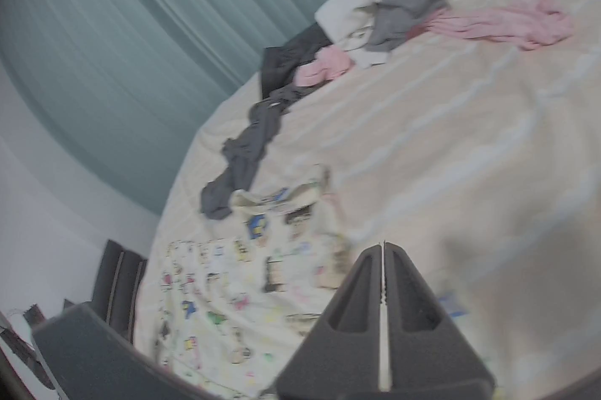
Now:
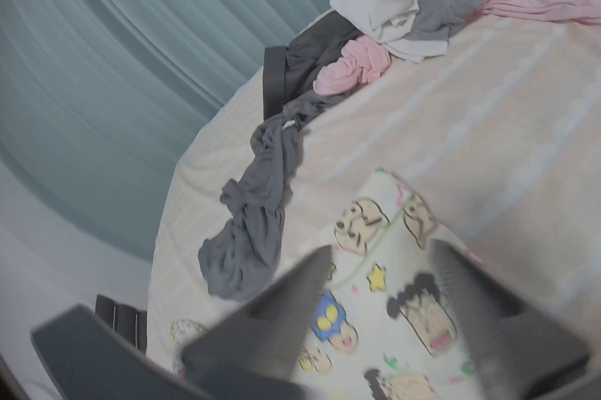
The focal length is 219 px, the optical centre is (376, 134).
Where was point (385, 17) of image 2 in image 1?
[348, 30]
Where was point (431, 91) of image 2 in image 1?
[361, 91]
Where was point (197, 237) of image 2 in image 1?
[203, 182]
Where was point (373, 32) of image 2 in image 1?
[340, 42]
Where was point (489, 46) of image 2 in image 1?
[413, 59]
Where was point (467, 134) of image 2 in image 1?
[364, 122]
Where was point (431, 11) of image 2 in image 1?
[379, 28]
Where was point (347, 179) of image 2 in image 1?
[296, 145]
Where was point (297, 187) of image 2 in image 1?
[270, 148]
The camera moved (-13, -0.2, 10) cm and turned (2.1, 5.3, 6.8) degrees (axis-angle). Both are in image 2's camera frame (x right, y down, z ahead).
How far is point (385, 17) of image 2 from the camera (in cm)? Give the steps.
In image 1: (348, 30)
Lens distortion: too large to triangulate
Estimated depth ≈ 31.3 cm
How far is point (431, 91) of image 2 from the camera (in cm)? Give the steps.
In image 1: (361, 91)
Lens distortion: small
With the camera's turn undone = (361, 91) rotated by (-2.1, -5.3, -6.8) degrees = (336, 102)
Shift in x = 336 - 431 = -95 px
Pixels from centre = 336 - 376 = -40 px
Depth = (focal length * move right - pixels from centre * move ahead) / shift = (219 * (-13) - (-40) * 10) / (-95) = (-2847 - (-400)) / (-95) = -2447 / (-95) = 25.8 cm
